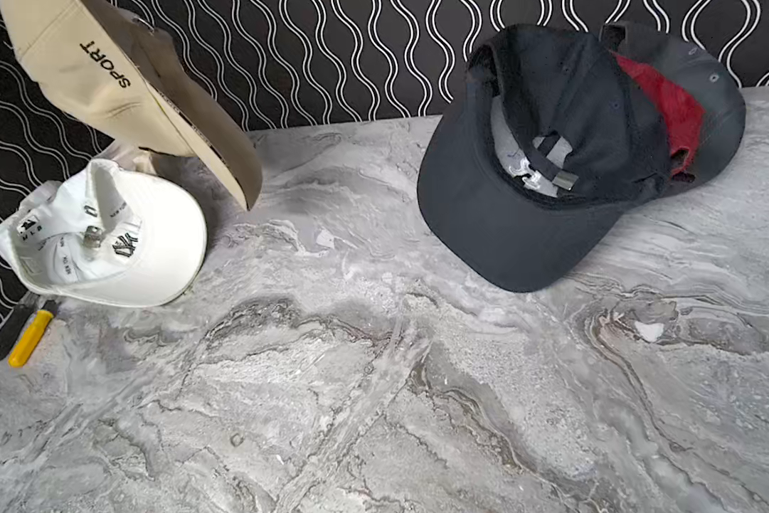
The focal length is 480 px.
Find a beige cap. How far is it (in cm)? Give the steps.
Position in the image: (107, 70)
Edges: (72, 115), (145, 25)
Size in the image = √((145 - 72)² + (115 - 25)²) = 116 px
Physical size ≈ 9.9 cm
Depth = focal length · physical size / size in the image = 480 · 9.9 / 116 = 41.0 cm
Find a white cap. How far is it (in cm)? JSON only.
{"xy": [107, 236], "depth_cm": 64.3}
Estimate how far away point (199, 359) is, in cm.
51.9
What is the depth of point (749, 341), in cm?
36.7
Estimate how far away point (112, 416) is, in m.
0.505
